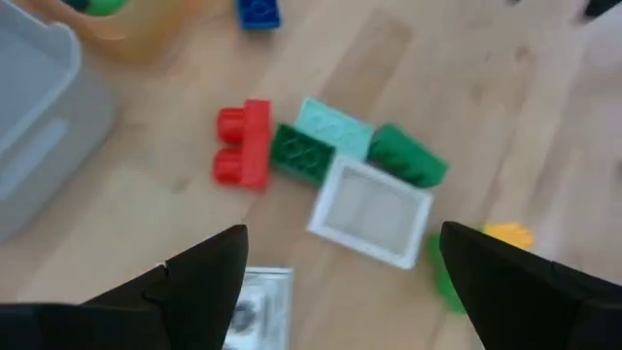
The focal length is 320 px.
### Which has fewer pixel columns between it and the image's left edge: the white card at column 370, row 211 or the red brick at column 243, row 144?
The red brick

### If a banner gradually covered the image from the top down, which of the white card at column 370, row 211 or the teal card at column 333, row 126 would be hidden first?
The teal card

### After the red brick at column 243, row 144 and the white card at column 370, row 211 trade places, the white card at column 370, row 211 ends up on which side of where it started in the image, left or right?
Left

